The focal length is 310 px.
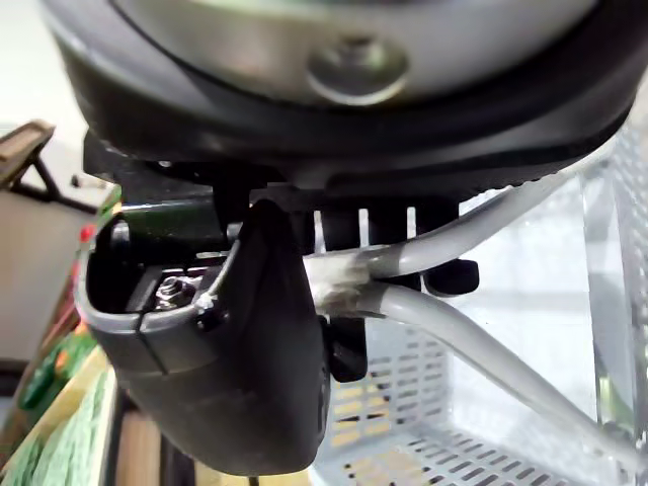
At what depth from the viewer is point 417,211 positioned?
10.0cm

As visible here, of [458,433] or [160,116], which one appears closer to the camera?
[160,116]

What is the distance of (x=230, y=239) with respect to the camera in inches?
2.49

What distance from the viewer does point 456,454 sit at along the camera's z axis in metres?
0.300

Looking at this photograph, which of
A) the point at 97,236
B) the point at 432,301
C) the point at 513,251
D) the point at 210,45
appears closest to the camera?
the point at 210,45

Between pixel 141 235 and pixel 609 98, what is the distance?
8.9cm

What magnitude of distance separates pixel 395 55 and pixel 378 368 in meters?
0.322

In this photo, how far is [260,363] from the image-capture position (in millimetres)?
58

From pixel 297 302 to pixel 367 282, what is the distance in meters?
0.029

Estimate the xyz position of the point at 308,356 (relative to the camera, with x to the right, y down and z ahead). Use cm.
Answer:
(-0.5, 2.6, 7.3)

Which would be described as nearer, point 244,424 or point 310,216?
point 244,424

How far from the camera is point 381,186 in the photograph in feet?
0.217

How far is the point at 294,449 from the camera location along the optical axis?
0.071 meters

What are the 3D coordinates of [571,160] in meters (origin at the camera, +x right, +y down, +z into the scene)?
(0.050, -0.018, 0.063)

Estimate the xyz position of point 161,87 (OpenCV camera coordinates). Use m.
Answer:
(-0.025, -0.024, 0.046)

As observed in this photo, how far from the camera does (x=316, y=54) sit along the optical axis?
43 millimetres

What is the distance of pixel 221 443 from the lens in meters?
0.064

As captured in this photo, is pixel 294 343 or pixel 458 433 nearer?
pixel 294 343

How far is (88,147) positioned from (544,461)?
1.211 feet

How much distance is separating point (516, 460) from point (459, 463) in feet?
0.164

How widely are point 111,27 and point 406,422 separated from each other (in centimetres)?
38.0

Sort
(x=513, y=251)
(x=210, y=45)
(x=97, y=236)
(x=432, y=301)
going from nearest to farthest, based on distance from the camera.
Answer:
1. (x=210, y=45)
2. (x=97, y=236)
3. (x=432, y=301)
4. (x=513, y=251)

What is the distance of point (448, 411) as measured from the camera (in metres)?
0.353
